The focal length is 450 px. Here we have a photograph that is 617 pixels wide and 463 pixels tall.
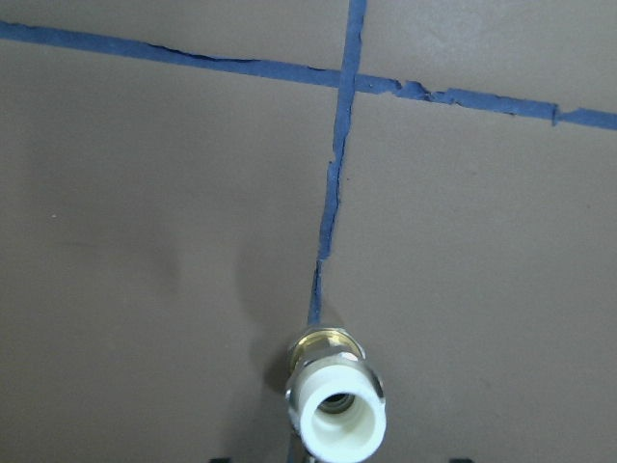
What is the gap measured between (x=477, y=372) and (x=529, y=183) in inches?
4.60

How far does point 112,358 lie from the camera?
0.842ft

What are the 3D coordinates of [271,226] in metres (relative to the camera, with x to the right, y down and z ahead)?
(-0.022, -0.005, 0.260)

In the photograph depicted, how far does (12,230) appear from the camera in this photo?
0.829 ft

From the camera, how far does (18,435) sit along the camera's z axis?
0.255m

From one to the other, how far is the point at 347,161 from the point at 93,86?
0.150 m

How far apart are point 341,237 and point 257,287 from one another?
0.057 m

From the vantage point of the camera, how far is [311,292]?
26.2 centimetres

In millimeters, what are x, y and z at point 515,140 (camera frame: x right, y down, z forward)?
(122, -56, 266)

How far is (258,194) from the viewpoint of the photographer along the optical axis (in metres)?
0.259

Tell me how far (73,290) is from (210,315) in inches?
3.10

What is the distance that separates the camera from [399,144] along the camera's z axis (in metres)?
0.262

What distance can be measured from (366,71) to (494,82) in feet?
0.248

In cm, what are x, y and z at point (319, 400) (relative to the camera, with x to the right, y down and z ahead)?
(0.4, 6.2, 16.7)

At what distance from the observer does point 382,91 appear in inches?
10.28

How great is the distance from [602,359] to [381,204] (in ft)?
0.541

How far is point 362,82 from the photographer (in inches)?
10.25

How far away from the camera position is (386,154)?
262 millimetres
